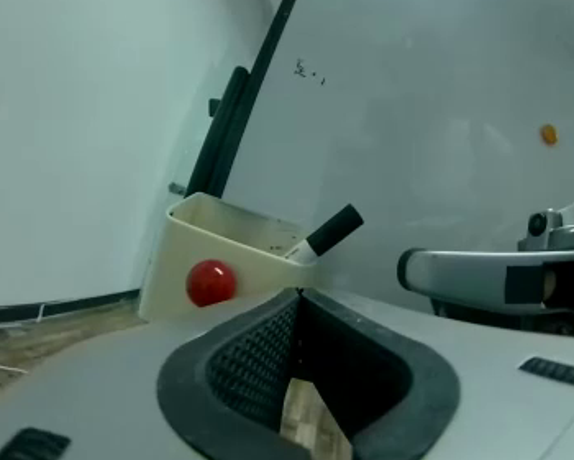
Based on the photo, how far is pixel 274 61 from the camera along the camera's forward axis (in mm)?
276

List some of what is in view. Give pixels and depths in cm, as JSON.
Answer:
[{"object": "marker", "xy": [333, 230], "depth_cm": 17.0}]

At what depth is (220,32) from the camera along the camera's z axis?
1.73 metres

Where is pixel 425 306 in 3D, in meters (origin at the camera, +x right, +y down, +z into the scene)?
(0.152, 0.091, 0.260)

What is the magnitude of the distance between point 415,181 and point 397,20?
252 mm

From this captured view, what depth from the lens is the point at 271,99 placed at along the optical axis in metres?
0.28

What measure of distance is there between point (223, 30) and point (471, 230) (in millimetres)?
2480

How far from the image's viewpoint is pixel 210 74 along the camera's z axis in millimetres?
1867

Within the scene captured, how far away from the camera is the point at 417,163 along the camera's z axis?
26.2cm

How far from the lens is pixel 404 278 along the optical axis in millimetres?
136

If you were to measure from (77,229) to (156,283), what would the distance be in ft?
5.58

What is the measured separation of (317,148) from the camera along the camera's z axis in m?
0.27

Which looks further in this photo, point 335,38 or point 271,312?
point 335,38

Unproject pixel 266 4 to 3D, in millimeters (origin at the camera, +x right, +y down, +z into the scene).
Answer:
(-254, -2426, 1985)

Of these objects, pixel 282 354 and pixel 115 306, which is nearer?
pixel 282 354

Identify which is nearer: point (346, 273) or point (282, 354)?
point (282, 354)

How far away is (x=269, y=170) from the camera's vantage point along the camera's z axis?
0.28 meters

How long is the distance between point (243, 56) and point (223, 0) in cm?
64.5
